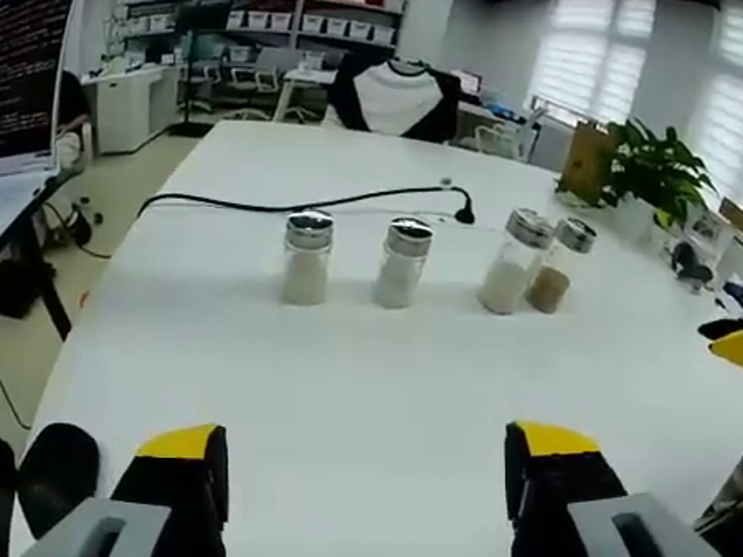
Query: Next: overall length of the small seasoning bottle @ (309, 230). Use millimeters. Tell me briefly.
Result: Around 95 mm, longest side.
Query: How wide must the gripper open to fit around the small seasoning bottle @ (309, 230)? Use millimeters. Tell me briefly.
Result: 39 mm or so.
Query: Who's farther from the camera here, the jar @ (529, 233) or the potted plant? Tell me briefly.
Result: It's the potted plant.
